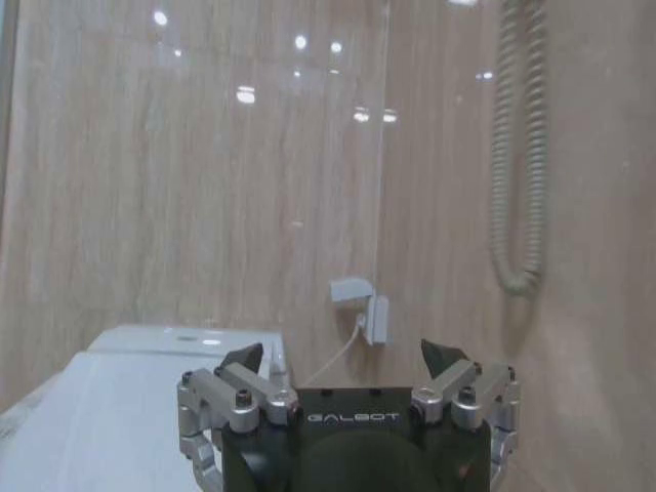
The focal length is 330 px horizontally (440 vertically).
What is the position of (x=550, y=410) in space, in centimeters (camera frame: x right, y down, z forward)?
(20.6, 11.2, 31.6)

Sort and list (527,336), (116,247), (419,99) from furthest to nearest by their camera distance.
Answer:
(116,247) > (419,99) > (527,336)

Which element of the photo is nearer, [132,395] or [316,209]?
[132,395]

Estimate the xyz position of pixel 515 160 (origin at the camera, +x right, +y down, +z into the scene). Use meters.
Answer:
(0.199, -0.075, 0.366)

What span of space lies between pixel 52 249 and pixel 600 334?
1.092m

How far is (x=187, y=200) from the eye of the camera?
0.897 metres

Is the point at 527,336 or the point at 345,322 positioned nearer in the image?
the point at 527,336

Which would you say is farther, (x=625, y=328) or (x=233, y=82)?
(x=233, y=82)

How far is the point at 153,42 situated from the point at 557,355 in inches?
40.92

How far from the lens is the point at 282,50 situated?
3.131ft

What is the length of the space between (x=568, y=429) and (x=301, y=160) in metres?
0.783

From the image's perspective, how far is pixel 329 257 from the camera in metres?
0.952

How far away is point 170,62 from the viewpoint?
0.906 metres

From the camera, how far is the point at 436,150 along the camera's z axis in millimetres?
625

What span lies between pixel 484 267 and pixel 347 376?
59.2 cm

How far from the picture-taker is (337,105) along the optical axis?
971 millimetres

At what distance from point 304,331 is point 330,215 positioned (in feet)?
0.835

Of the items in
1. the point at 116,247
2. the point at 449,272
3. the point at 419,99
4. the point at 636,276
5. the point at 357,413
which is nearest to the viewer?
the point at 357,413

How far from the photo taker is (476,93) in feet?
1.624

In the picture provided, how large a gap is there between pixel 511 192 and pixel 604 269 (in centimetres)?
11.6

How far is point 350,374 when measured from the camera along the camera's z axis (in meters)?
0.958

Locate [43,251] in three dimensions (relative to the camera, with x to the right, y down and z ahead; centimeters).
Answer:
(-73.2, -0.1, 84.1)

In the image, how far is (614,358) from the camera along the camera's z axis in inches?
10.19
